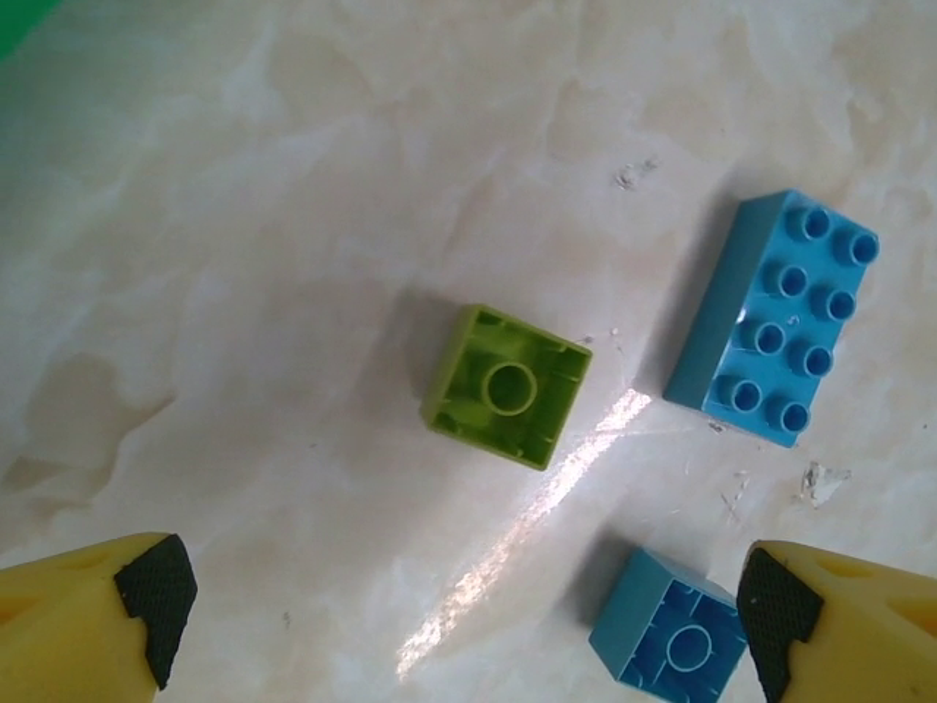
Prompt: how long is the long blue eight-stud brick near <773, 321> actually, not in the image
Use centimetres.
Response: approximately 6.1 cm

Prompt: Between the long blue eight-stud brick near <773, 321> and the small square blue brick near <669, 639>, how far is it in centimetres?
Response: approximately 8.9 cm

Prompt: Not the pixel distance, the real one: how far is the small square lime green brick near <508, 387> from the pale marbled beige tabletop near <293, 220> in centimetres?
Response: approximately 6.9 cm

